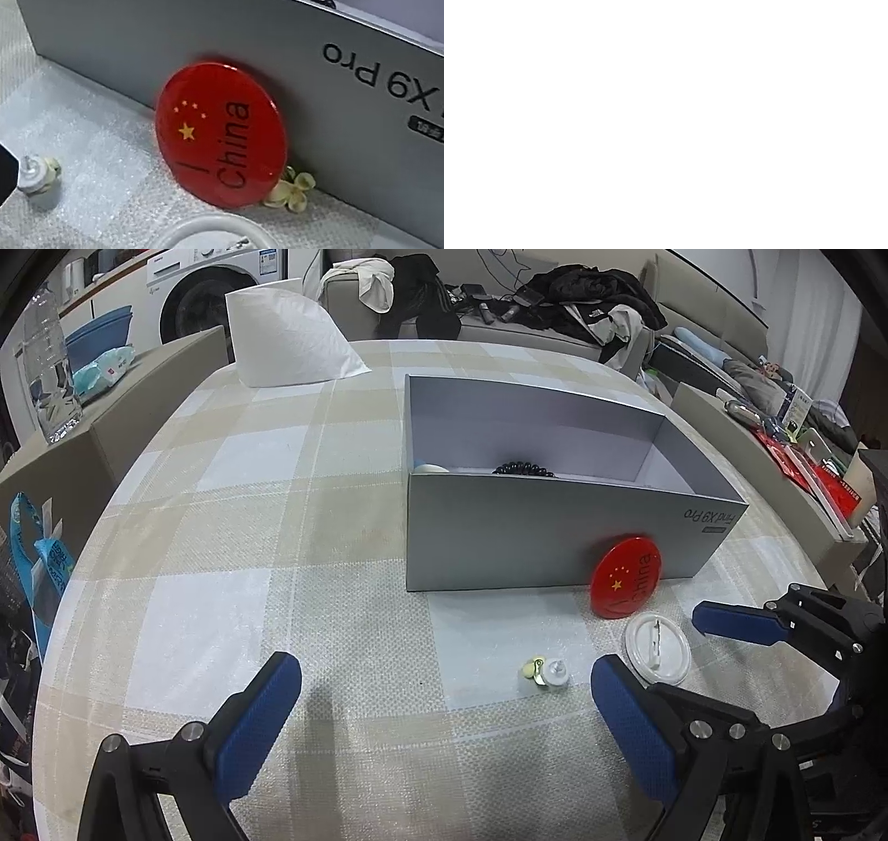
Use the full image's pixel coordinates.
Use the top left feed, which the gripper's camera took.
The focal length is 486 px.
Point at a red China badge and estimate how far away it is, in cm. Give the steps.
Location: (220, 133)
Opposite edges: (199, 62), (242, 208)
Apparent size = sqrt((242 - 199)^2 + (208 - 62)^2) = 152 px
Actual size ≈ 4.2 cm
Distance from the camera = focal length * actual size / apparent size = 486 * 4.2 / 152 = 13.4 cm
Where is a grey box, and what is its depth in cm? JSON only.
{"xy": [376, 123], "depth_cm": 11.3}
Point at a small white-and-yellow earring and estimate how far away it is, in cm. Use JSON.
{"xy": [37, 172], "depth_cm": 14.0}
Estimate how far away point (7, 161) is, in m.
0.113
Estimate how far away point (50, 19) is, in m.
0.164
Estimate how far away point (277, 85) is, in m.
0.123
